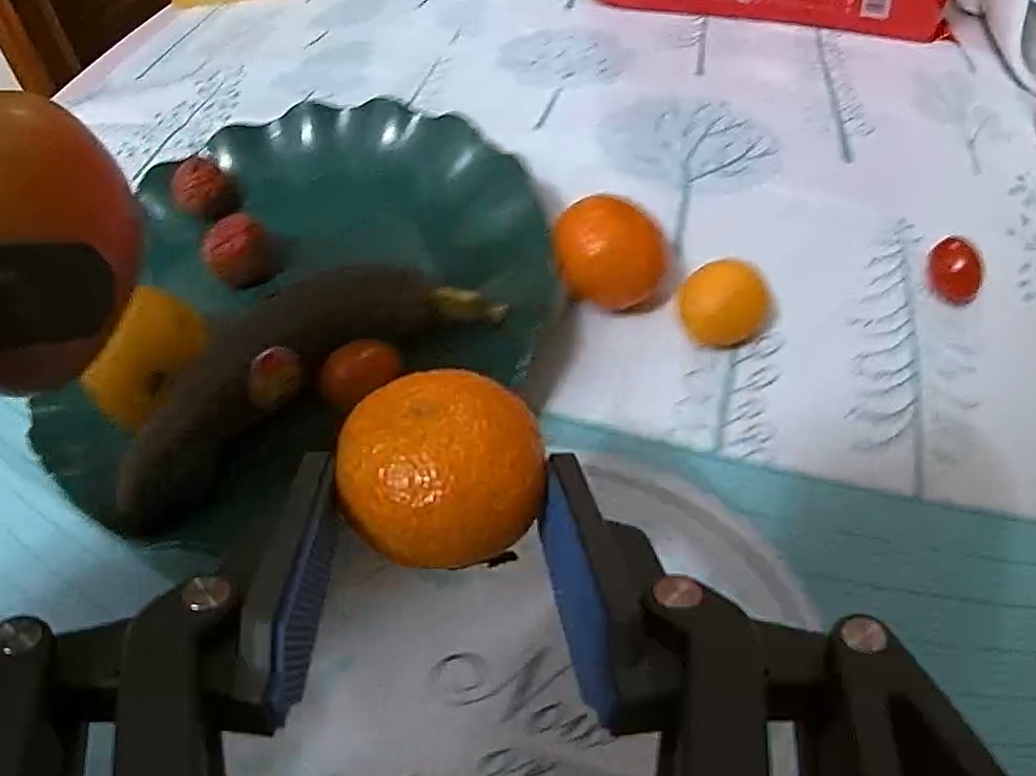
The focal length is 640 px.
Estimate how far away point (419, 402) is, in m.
0.114
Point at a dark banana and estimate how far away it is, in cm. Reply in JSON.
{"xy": [200, 399], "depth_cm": 20.7}
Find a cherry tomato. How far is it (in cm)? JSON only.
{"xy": [954, 269], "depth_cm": 20.7}
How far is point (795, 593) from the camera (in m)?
0.165
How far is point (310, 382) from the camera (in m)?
0.228
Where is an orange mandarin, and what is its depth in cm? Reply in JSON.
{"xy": [439, 468], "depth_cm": 10.5}
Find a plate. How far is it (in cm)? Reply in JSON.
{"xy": [437, 169], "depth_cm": 29.9}
